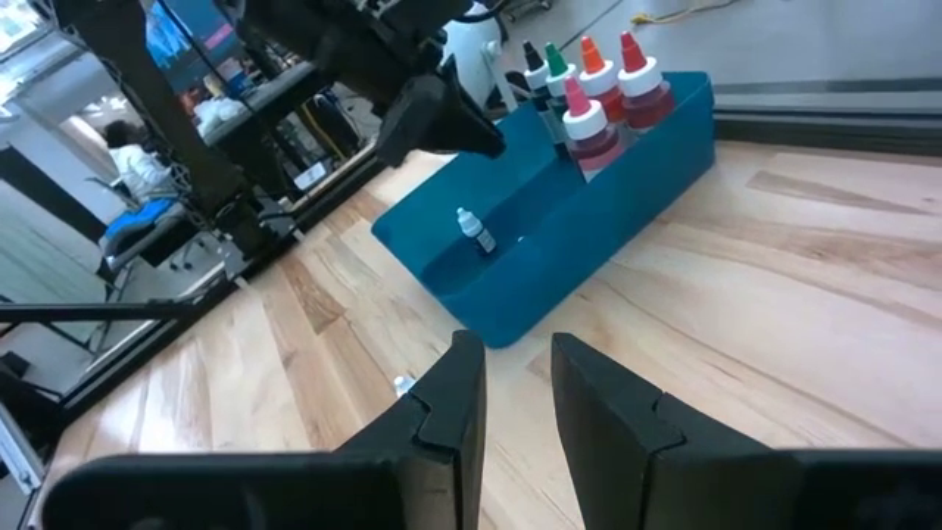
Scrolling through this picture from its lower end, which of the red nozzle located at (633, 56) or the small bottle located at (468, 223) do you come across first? The small bottle
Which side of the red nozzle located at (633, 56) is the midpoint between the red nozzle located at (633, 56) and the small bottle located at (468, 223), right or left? Left
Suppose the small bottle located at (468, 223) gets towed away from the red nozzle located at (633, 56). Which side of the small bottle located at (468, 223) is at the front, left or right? Left
